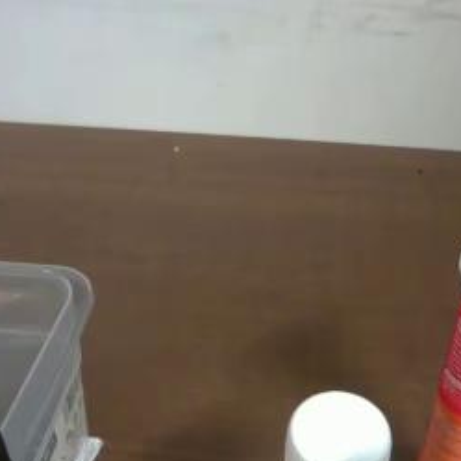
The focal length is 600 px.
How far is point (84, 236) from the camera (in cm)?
44.8
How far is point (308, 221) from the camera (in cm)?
48.6
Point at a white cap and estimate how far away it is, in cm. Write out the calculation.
Position in the image: (339, 436)
Opposite edges: (286, 453), (389, 453)
Span in pixels = 389 - 286 = 103 px
Real span ~ 2.8 cm
Distance = focal length * real span / span in pixels = 600 * 2.8 / 103 = 16.3 cm
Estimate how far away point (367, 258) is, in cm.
44.6
